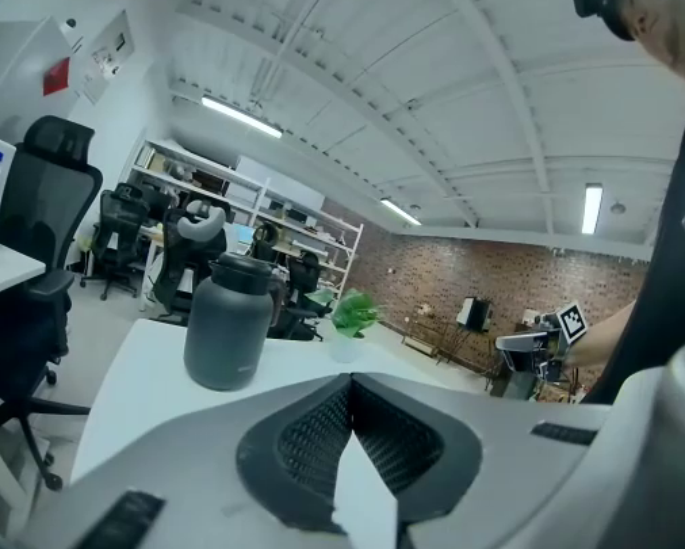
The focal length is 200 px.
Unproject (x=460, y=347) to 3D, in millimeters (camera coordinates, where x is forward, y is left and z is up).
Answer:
(3330, -2168, -1360)

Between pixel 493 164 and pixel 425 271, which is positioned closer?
pixel 493 164

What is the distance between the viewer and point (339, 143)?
286.9 centimetres

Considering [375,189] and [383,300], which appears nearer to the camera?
[375,189]

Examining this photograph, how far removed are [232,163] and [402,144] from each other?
360.6 cm

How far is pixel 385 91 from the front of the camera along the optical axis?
1.661 metres

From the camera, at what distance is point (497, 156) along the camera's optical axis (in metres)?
1.891

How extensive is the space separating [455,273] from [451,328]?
3.744ft

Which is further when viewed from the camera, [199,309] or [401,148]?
[401,148]

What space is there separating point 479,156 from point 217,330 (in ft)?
9.946

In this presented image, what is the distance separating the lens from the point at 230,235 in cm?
127.9

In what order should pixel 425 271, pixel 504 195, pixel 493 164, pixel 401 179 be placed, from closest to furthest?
pixel 493 164 < pixel 504 195 < pixel 401 179 < pixel 425 271

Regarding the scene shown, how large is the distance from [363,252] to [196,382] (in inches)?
233.84

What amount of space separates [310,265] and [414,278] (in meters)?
3.108

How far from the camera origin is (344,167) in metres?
3.550

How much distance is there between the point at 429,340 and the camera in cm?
379.7

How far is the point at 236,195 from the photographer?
173.04 inches

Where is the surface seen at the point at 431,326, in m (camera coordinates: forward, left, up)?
(3.859, -1.782, -1.048)

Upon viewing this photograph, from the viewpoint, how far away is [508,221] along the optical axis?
3.108 meters

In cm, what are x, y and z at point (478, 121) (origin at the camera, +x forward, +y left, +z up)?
(155.7, -141.1, 158.2)

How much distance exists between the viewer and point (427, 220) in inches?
189.22

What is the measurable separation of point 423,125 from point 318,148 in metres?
1.895

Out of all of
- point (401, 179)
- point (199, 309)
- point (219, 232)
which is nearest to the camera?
point (199, 309)
